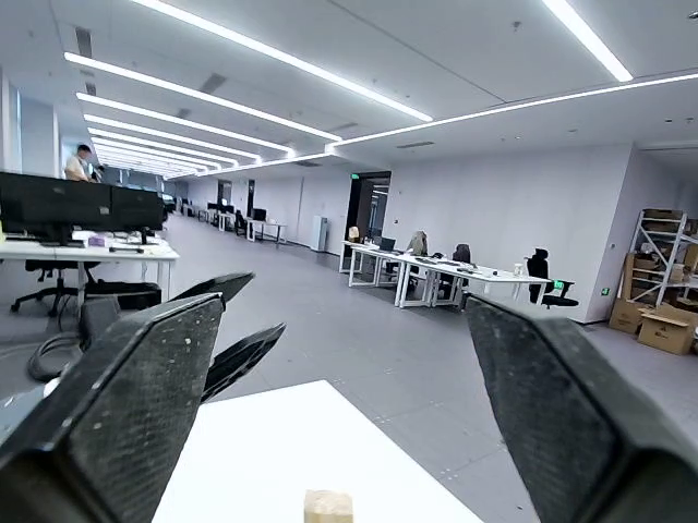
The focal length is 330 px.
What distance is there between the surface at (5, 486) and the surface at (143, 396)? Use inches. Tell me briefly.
Straight-line distance, the surface at (5, 486) to the surface at (143, 396): 0.9 inches.
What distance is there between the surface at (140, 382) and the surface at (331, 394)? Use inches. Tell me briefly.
Straight-line distance, the surface at (140, 382) to the surface at (331, 394): 30.6 inches.
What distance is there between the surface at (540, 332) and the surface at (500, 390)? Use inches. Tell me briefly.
Straight-line distance, the surface at (540, 332) to the surface at (500, 390): 0.9 inches.
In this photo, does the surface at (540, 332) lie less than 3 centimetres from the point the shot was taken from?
No
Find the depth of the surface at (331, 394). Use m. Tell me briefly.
The surface at (331, 394) is at a depth of 0.799 metres.
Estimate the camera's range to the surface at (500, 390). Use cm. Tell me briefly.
The depth of the surface at (500, 390) is 8.1 centimetres.
